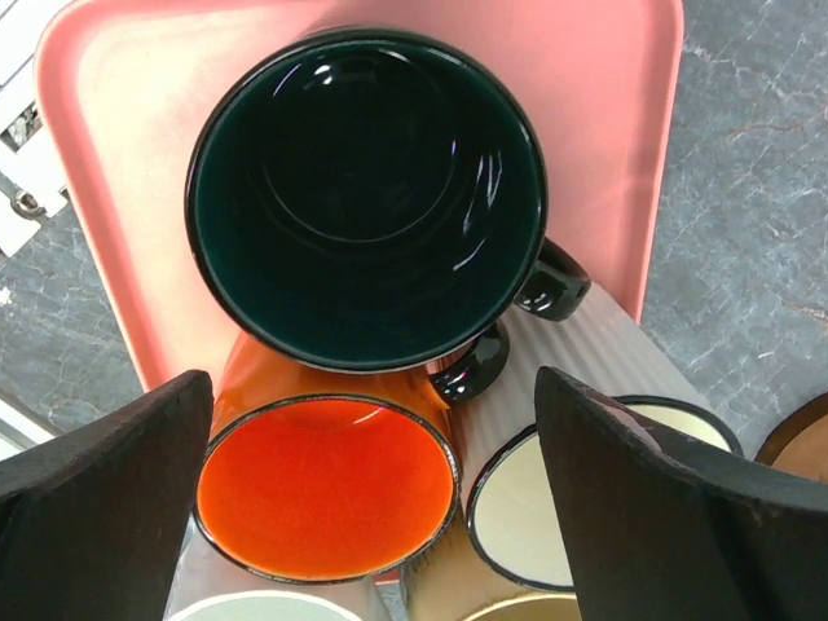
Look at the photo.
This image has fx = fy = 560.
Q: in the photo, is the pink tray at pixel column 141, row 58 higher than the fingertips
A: yes
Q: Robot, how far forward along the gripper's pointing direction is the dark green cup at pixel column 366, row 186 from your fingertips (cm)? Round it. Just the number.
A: 9
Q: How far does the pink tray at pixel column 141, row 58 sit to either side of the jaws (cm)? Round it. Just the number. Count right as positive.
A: -8
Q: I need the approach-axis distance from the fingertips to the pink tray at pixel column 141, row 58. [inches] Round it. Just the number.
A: 4
